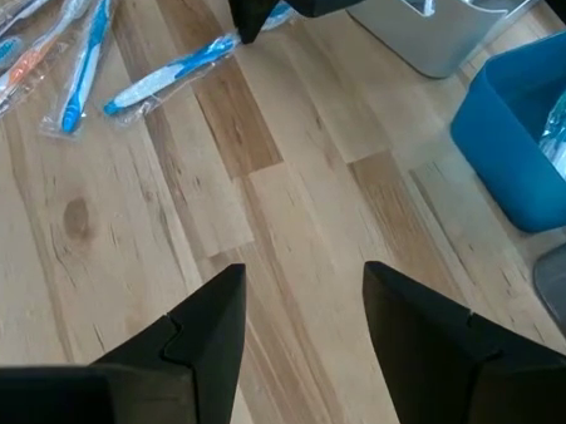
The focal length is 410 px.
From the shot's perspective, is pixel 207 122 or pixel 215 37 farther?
pixel 215 37

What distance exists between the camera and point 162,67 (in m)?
0.327

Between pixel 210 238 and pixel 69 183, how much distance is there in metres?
0.108

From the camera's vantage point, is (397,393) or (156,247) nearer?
(397,393)

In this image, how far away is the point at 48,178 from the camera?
0.281m

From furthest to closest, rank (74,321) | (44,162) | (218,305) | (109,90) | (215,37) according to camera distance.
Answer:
(215,37) → (109,90) → (44,162) → (74,321) → (218,305)

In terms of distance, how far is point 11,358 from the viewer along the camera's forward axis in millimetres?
237

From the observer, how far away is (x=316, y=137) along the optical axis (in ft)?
1.044

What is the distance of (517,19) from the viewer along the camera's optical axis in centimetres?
39.1

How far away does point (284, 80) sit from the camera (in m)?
0.335

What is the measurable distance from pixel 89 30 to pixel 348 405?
0.343 meters

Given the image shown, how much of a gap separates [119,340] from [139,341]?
8.19 inches

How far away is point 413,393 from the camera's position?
7.8 cm

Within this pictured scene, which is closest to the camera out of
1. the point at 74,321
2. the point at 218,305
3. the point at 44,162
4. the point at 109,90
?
the point at 218,305

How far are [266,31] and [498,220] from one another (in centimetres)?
24.5

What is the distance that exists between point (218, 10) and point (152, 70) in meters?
0.087

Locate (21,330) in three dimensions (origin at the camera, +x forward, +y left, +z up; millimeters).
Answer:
(243, 160, -73)

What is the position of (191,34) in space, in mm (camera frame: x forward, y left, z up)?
(343, 79, 152)

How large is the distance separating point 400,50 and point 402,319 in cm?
32.4

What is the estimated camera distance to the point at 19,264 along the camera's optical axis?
0.844 feet

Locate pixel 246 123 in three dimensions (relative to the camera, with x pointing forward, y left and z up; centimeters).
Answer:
(31.6, 2.9, 6.9)

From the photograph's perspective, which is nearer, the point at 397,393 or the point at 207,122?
the point at 397,393

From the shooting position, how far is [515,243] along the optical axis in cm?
30.3
